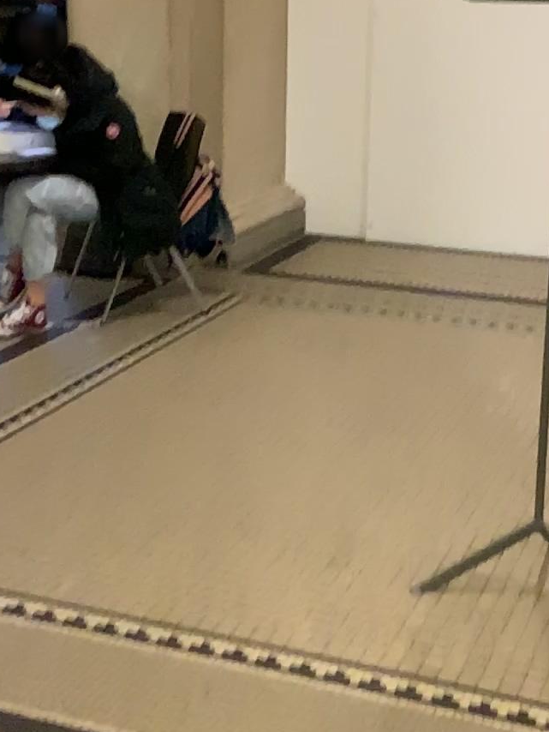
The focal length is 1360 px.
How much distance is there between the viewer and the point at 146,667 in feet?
9.86

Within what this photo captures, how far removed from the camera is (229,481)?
4.04 meters

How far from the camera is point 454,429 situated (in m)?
4.49

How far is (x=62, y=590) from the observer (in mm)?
3346

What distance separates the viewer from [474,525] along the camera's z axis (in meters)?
3.76

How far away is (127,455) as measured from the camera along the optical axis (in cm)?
423
